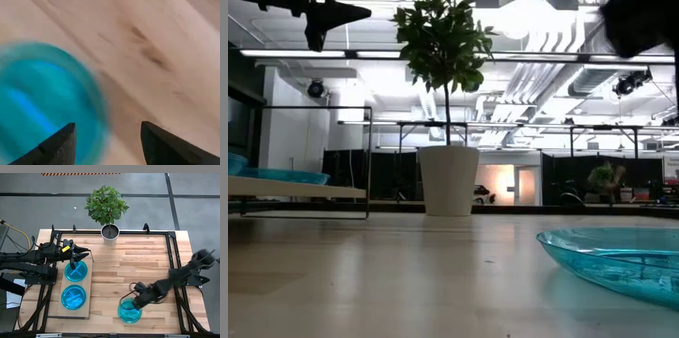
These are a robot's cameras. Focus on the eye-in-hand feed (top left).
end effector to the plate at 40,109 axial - 8.1 cm
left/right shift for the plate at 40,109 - 6.4 cm left
